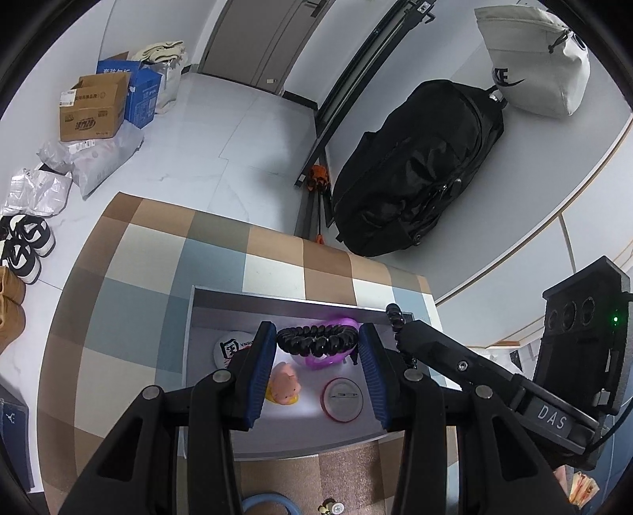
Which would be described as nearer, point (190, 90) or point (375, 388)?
point (375, 388)

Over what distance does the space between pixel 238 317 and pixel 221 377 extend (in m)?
0.09

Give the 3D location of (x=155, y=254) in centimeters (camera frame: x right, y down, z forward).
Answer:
(-14.3, -1.4, 18.4)

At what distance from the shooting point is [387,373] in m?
0.08

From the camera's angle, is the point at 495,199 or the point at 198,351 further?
the point at 495,199

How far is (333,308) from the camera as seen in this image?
17.1cm

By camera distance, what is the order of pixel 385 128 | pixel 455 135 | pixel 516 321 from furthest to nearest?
pixel 516 321 > pixel 385 128 > pixel 455 135

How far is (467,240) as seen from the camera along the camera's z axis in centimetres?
40.5

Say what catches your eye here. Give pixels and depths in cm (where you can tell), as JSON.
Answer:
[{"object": "white printed badge", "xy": [231, 348]}, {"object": "black backpack", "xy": [419, 166], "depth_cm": 37.4}, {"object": "purple bangle", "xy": [336, 359]}, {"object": "grey open box", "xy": [205, 317], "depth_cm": 15.8}, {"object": "red-rimmed badge", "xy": [342, 399], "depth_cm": 19.1}]

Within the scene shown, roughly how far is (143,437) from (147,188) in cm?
91.6

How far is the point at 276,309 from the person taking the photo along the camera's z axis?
16.3 cm

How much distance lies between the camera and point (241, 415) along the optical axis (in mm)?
63

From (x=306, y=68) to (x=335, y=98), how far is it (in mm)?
457

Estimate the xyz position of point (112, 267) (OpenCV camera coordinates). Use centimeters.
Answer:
(-17.2, -0.2, 15.4)

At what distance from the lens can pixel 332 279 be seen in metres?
0.27

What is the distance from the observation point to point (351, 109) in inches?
41.93

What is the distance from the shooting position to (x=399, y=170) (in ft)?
1.31

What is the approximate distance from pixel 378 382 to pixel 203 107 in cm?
166.2
